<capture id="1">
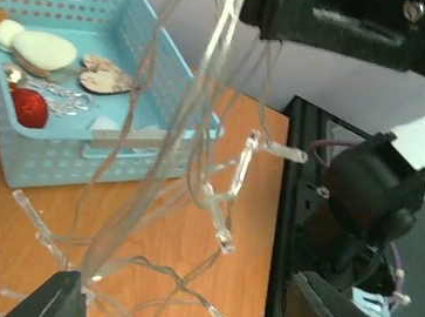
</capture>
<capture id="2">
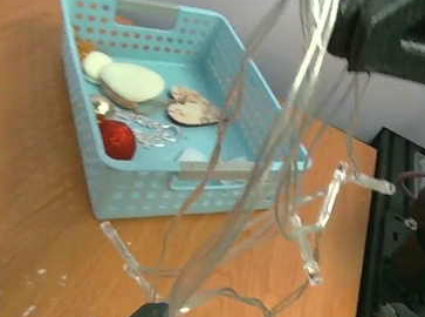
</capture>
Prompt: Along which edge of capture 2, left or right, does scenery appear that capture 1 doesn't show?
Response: left

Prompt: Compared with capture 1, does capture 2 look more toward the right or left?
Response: left

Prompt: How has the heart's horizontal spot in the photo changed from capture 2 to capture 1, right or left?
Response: left

